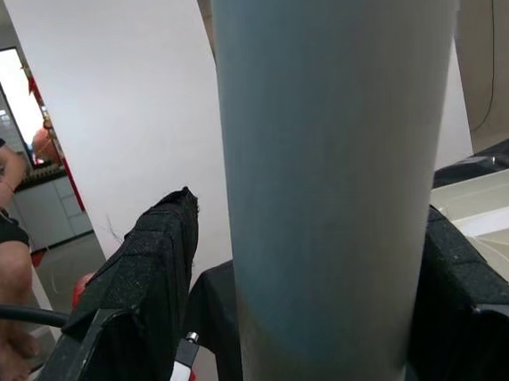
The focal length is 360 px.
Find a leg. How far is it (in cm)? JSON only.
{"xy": [330, 177], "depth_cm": 5.4}
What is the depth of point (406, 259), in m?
0.061
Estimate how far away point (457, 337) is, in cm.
6.0
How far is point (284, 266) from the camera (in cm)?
6.2
